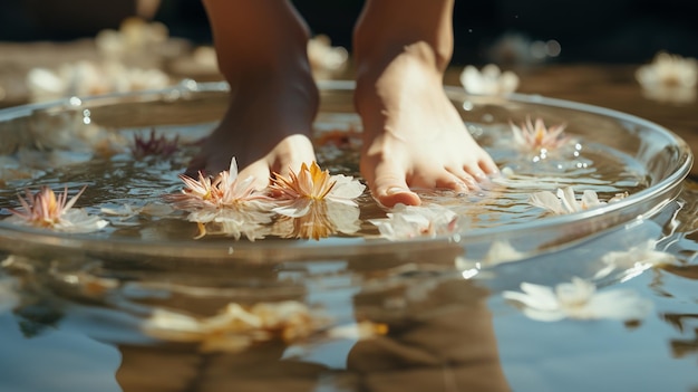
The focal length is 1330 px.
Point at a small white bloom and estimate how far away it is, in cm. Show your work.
Pixel: (579, 302)
Endpoints: (502, 295), (651, 306)
Size in pixels = √((651 - 502)² + (306 - 295)²) = 149 px
True size ≈ 8.9 cm
Distance from the camera = focal length × true size / size in pixels = 1330 × 8.9 / 149 = 79.4 cm
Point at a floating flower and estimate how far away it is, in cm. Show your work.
Pixel: (236, 325)
Endpoints: (145, 330), (326, 321)
Size in pixels = √((326 - 145)² + (330 - 321)²) = 181 px
True size ≈ 10.3 cm
Distance from the camera = focal length × true size / size in pixels = 1330 × 10.3 / 181 = 75.7 cm
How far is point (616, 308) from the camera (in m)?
0.789
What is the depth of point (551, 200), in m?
0.901
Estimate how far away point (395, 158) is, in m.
0.996
